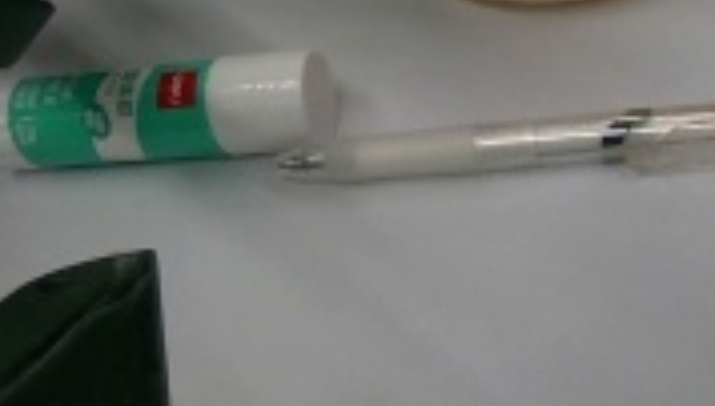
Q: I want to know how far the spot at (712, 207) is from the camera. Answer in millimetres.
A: 186
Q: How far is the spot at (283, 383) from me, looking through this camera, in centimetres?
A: 19.1
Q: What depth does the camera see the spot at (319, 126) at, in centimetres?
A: 22.9
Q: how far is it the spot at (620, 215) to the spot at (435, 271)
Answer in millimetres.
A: 44
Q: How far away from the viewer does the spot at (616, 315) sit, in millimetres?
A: 176
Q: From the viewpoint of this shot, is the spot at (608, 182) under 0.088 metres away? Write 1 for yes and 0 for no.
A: 0
